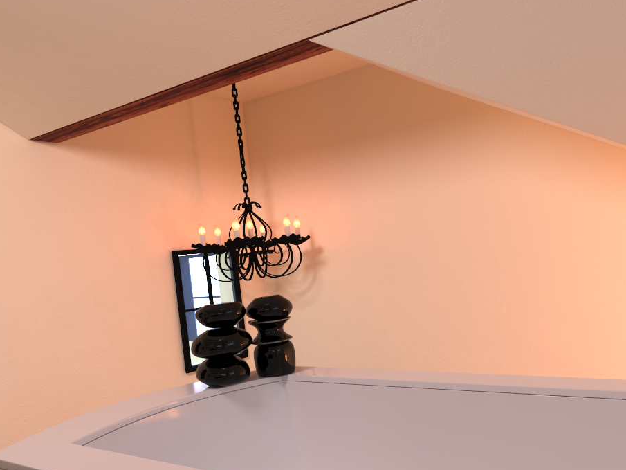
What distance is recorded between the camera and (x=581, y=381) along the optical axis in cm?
119

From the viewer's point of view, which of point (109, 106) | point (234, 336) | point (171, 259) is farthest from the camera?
point (171, 259)

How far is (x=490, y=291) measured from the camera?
2817mm

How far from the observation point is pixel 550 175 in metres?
2.64

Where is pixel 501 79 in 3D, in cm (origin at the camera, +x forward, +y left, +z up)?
(157, -48, 40)

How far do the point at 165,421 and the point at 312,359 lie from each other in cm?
217

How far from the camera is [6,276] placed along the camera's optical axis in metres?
2.50

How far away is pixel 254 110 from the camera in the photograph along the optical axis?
3.68 metres

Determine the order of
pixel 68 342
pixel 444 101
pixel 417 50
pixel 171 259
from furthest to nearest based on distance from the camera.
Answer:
pixel 171 259, pixel 444 101, pixel 68 342, pixel 417 50

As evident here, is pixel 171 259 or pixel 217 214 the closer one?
pixel 171 259

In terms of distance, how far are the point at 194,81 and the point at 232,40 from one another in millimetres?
268

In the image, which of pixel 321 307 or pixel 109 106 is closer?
pixel 109 106

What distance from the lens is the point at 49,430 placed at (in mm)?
1220

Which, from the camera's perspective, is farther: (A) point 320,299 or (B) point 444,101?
(A) point 320,299

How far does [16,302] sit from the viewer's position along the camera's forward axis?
2515 millimetres

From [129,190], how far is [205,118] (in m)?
0.71

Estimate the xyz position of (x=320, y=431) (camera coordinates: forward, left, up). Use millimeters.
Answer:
(1508, -19, -489)

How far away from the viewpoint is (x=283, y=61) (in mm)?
1912

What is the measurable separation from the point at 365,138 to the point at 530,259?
1056 mm

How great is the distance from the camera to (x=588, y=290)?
8.38 feet

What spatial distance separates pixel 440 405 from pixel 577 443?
0.93ft

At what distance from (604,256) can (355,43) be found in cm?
150

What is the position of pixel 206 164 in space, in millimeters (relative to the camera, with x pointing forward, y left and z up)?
(3442, 591, 391)
